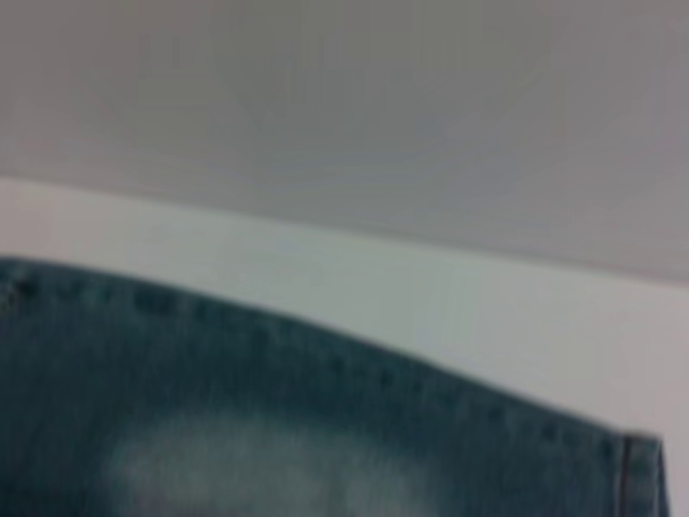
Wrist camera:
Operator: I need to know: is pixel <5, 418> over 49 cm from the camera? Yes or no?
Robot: no
